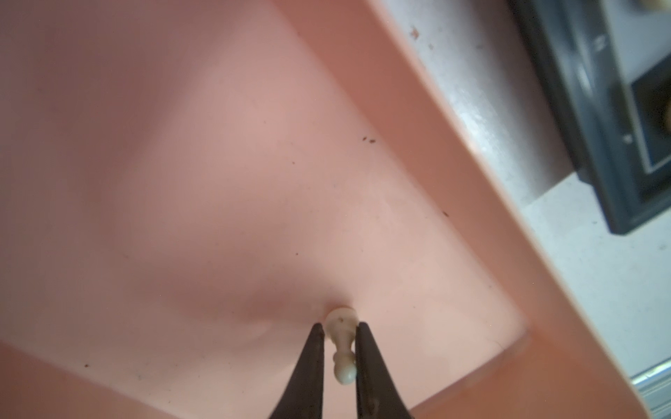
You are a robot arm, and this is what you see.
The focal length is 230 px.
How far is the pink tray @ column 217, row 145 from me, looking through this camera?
That's 74 millimetres.

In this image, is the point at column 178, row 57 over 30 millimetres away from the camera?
Yes.

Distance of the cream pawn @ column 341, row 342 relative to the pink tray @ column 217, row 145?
approx 79 millimetres

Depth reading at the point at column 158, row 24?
I'd estimate 62 millimetres.

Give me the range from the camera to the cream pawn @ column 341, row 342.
Close to 90 millimetres.

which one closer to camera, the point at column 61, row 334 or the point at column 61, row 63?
The point at column 61, row 63 sits closer.

